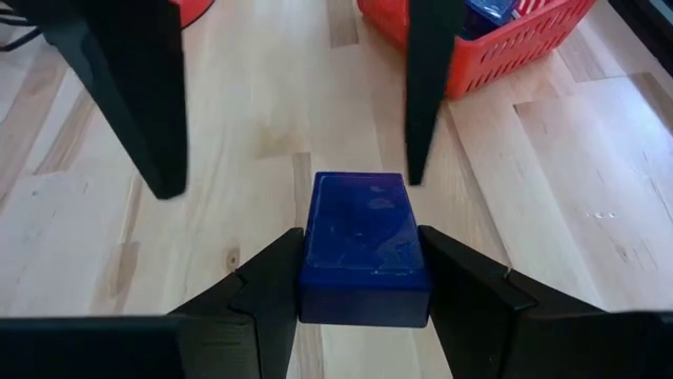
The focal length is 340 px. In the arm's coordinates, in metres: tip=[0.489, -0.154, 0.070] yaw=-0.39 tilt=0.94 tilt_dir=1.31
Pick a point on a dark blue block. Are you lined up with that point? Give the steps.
Dark blue block: pixel (362, 237)
Spot straight below the gripper: (367, 245)
Error right in the picture ≈ 0.000 m
Error up in the picture ≈ -0.002 m
Picture right, in the arm's axes = (cos(yaw), sin(yaw)) = (cos(-0.39), sin(-0.39)) = (0.925, -0.380)
Picture up, in the arm's axes = (-sin(yaw), cos(yaw)) = (0.380, 0.925)
Move = error right × picture right + error up × picture up = 0.000 × (0.925, -0.380) + (-0.002) × (0.380, 0.925) = (-0.001, -0.002) m
Goal = tip + move = (0.489, -0.154) + (-0.001, -0.002) = (0.488, -0.156) m
Length of the move = √((-0.001)² + (-0.002)²) = 0.002 m
Lined up (within 0.02 m)? 0.002 < 0.02, so yes
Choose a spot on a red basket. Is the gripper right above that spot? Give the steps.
Red basket: pixel (494, 42)
Spot straight below the gripper: (367, 245)
Error right in the picture ≈ 0.073 m
Error up in the picture ≈ 0.121 m
Picture right, in the arm's axes = (cos(yaw), sin(yaw)) = (cos(-0.39), sin(-0.39)) = (0.925, -0.380)
Picture up, in the arm's axes = (-sin(yaw), cos(yaw)) = (0.380, 0.925)
Move = error right × picture right + error up × picture up = 0.073 × (0.925, -0.380) + 0.121 × (0.380, 0.925) = (0.114, 0.084) m
Goal = tip + move = (0.489, -0.154) + (0.114, 0.084) = (0.603, -0.070) m
Length of the move = √(0.114² + 0.084²) = 0.142 m
Lined up (within 0.02 m)? 0.142 ≥ 0.02, so no
